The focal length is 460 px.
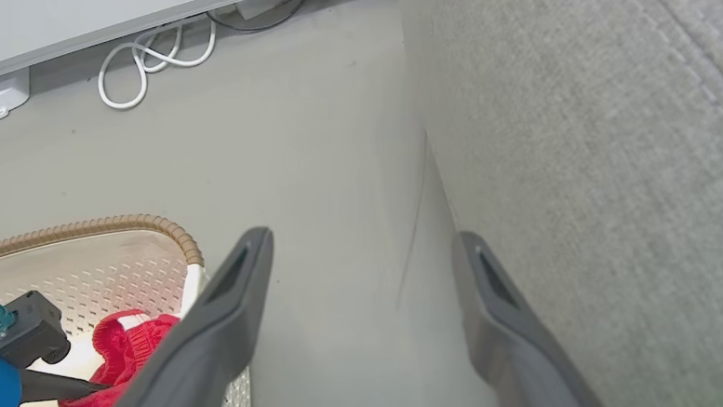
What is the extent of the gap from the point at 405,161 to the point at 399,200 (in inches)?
2.14

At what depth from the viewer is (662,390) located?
0.339 feet

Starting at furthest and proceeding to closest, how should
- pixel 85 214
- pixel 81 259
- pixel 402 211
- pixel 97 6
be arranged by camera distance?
pixel 97 6
pixel 85 214
pixel 402 211
pixel 81 259

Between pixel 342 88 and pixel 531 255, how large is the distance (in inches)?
19.53

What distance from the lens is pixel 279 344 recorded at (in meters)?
0.439

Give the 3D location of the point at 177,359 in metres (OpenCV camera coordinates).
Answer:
(-0.029, 0.024, 0.070)

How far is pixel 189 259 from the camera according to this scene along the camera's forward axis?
0.314m

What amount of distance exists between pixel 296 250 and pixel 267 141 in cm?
17.2

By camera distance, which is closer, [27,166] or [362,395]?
[362,395]

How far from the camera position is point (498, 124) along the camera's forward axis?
180 mm

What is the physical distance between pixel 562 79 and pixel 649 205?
0.163 feet

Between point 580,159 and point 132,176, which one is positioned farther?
point 132,176

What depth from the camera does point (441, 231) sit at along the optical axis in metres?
0.473

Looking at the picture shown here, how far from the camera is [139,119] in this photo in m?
0.660

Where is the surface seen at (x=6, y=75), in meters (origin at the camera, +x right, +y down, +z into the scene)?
(-0.572, -0.206, 0.725)

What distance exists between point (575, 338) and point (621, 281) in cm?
2.9

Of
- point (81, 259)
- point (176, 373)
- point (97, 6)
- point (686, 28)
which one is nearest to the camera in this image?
point (176, 373)

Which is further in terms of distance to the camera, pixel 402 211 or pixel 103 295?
pixel 402 211

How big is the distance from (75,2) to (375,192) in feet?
1.644

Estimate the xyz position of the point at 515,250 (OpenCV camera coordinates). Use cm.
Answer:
(6.1, 1.8, 17.8)

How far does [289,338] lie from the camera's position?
44.0 centimetres

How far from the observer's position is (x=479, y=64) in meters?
0.194

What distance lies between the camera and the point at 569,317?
5.45 inches
